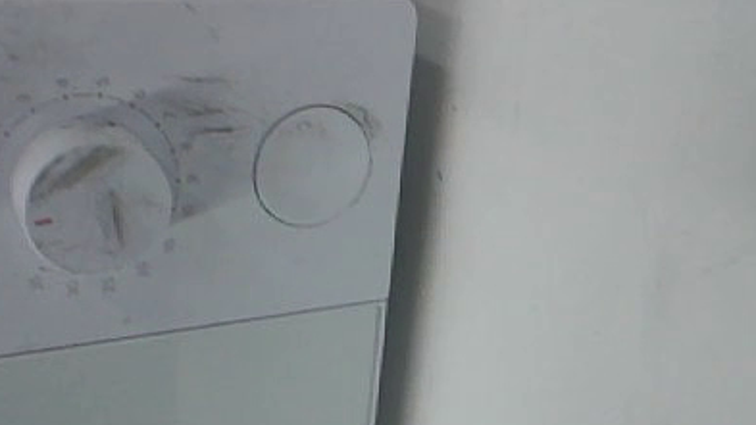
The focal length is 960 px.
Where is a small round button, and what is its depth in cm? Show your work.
Location: (312, 162)
Edge pixels: (312, 106), (312, 225)
Span in the image = 225 - 106 = 119 px
Actual span ≈ 3.4 cm
Depth = focal length × actual span / span in the image = 960 × 3.4 / 119 = 27.4 cm
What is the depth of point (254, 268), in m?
0.276
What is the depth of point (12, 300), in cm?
25.2
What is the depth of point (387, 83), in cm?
26.7
